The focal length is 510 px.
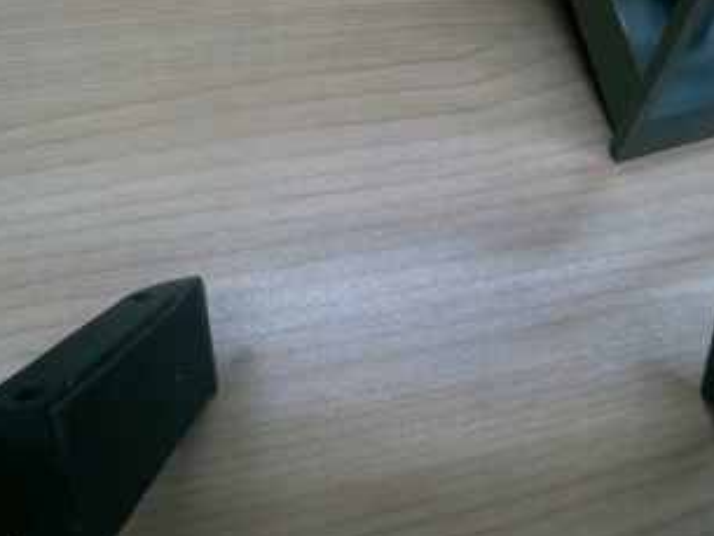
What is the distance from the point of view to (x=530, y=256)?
11.1 cm

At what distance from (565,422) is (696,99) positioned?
0.078m

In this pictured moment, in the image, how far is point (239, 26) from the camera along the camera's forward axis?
148 millimetres

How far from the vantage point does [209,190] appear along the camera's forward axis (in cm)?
12.5

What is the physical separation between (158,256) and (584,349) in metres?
0.095

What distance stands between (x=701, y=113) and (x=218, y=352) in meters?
0.119

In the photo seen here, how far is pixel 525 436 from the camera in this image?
0.313ft

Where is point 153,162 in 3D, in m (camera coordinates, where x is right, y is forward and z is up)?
(-0.049, 0.130, 0.026)

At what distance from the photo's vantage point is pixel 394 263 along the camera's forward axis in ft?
0.372

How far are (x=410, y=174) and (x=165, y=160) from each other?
0.198 ft

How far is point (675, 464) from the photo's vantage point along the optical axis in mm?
90

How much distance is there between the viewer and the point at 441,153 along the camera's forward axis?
0.409 feet

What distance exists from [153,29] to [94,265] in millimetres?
74

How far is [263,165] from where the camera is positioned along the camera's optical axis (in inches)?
5.01

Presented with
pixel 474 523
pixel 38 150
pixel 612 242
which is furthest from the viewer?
pixel 38 150

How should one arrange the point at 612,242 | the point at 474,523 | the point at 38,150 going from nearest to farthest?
1. the point at 474,523
2. the point at 612,242
3. the point at 38,150

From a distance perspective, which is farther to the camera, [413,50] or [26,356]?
[413,50]

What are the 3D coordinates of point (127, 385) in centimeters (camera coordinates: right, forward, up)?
(-2.9, 6.8, -1.5)

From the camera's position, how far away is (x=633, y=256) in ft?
0.355

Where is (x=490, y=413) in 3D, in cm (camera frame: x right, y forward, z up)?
(2.6, 9.8, -2.9)

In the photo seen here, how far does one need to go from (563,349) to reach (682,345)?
0.082 ft

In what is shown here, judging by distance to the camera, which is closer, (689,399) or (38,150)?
(689,399)

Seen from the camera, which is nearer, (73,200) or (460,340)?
(460,340)
